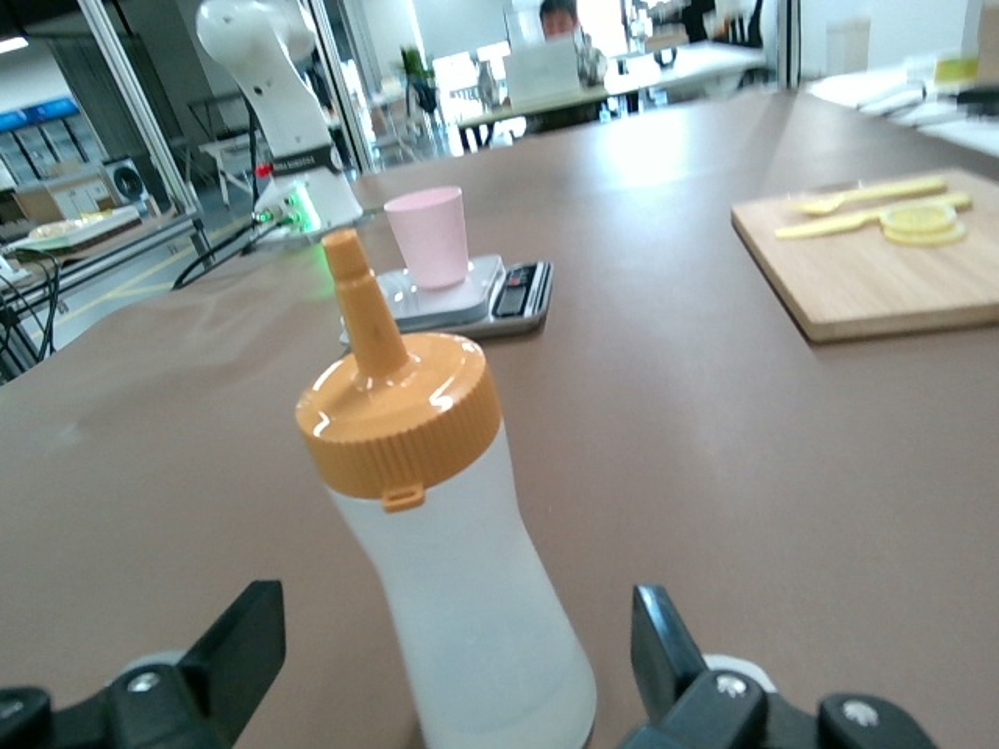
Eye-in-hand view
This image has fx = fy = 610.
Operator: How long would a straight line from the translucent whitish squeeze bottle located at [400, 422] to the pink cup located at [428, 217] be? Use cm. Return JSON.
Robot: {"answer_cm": 44.1}
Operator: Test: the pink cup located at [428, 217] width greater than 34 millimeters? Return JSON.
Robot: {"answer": true}
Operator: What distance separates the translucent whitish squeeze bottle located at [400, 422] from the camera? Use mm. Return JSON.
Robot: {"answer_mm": 139}
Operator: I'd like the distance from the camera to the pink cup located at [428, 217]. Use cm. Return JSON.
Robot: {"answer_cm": 55.0}
